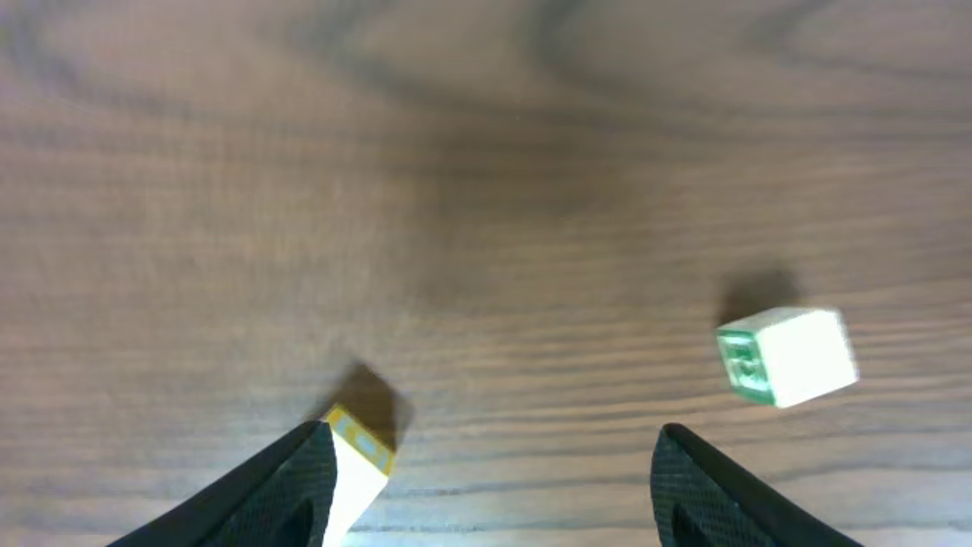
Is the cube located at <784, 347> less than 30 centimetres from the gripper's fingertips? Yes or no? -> Yes.
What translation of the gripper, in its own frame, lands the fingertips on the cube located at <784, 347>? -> Right: 11.0 centimetres / down: 3.2 centimetres / forward: 8.1 centimetres.
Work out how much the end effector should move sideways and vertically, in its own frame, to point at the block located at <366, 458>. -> Left: 4.1 centimetres / down: 5.6 centimetres.
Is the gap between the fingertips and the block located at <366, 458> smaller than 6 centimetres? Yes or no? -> No.
